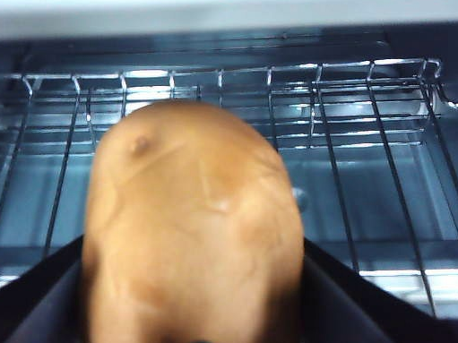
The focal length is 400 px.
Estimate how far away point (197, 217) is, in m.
0.083
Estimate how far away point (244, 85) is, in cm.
23.8
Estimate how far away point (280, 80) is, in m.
0.239
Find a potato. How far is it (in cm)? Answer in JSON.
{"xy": [192, 234], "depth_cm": 8.2}
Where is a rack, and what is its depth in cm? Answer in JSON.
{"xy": [270, 90], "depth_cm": 23.2}
